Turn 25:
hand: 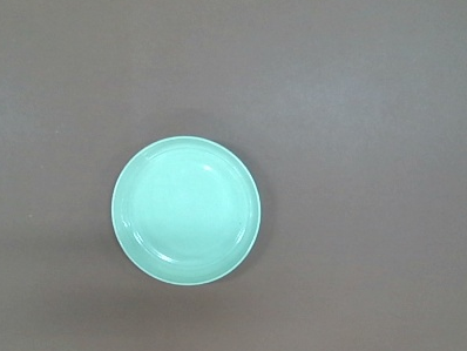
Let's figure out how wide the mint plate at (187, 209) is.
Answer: 20.0cm.
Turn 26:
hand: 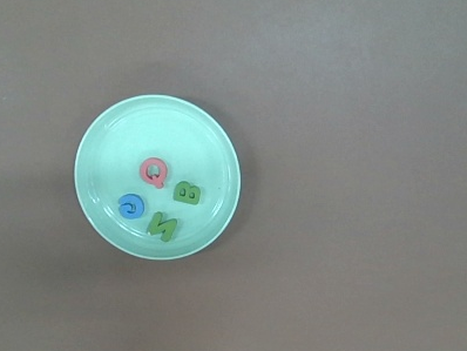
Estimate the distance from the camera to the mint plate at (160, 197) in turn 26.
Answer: 56.9cm.
